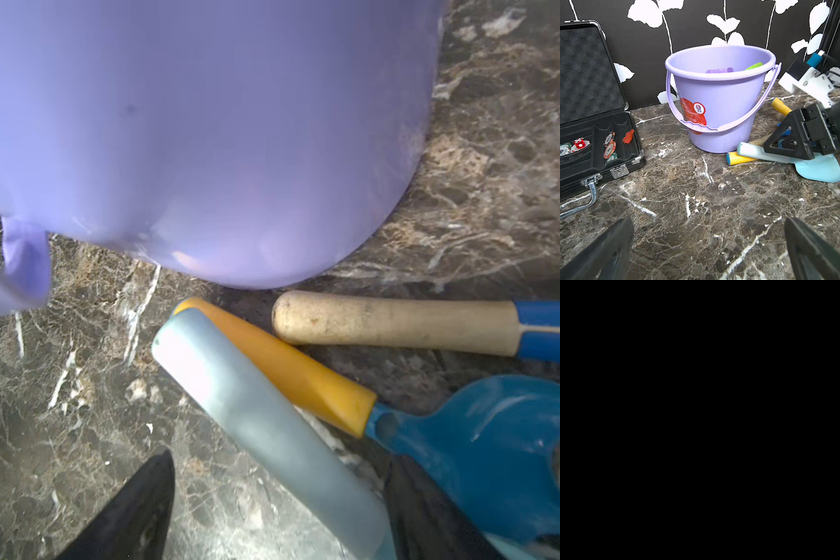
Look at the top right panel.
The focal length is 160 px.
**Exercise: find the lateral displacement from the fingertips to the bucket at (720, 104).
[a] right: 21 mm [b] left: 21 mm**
[a]

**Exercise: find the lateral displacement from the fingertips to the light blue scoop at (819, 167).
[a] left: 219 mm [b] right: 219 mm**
[b]

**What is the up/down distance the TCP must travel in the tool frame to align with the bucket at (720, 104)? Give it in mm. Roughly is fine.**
up: 12 mm

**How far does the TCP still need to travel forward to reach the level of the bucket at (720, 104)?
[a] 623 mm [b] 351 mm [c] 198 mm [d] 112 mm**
[c]

